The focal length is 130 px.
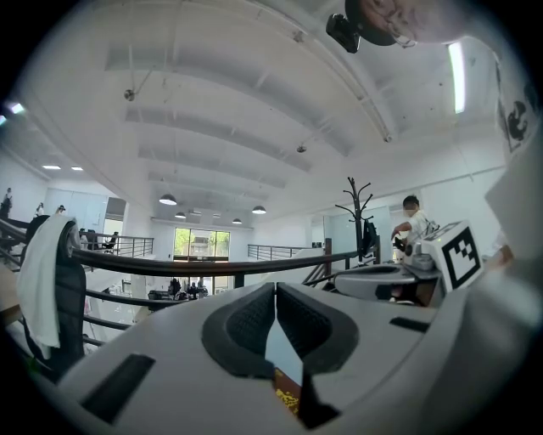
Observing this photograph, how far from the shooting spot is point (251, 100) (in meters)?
1.86

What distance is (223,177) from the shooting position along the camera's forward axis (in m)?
4.40

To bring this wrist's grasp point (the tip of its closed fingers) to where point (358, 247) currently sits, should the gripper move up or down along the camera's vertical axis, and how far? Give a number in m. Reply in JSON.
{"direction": "down", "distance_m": 0.203}

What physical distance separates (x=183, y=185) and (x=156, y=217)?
268.7cm

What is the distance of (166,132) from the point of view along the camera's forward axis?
7.702 feet

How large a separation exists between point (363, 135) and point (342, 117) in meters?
0.81

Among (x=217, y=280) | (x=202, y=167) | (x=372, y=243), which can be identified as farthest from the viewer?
(x=217, y=280)

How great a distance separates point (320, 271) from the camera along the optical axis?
10.327 feet

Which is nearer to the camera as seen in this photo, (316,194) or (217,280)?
(316,194)

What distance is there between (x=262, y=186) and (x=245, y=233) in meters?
2.98

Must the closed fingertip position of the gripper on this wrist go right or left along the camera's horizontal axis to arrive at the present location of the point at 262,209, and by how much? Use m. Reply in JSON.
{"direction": "left", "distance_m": 0.371}

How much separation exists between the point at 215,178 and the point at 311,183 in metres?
3.52

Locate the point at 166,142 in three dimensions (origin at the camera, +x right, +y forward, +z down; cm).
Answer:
(-297.2, 264.4, -211.3)

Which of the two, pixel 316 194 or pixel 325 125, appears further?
pixel 316 194

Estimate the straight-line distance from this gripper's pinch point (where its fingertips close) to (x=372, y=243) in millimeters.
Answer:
1148

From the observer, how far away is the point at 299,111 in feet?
6.98

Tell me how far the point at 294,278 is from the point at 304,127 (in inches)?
135.76

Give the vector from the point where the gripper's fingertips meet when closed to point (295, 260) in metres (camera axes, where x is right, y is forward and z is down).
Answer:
(0.176, 0.877, 0.292)

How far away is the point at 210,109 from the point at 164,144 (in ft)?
6.20

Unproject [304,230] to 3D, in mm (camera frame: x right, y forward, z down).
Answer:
(1152, 4579, 482)

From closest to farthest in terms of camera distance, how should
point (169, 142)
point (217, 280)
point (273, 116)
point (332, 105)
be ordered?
point (332, 105), point (273, 116), point (169, 142), point (217, 280)

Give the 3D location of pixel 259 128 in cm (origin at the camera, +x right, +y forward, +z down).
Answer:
(-32.7, 270.3, -214.7)

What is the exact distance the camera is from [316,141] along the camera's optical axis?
2933mm

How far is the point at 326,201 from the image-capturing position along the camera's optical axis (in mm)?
3791

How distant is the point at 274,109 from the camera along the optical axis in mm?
2009

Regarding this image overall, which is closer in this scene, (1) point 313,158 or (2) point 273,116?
(2) point 273,116

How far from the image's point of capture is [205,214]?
5.98 meters
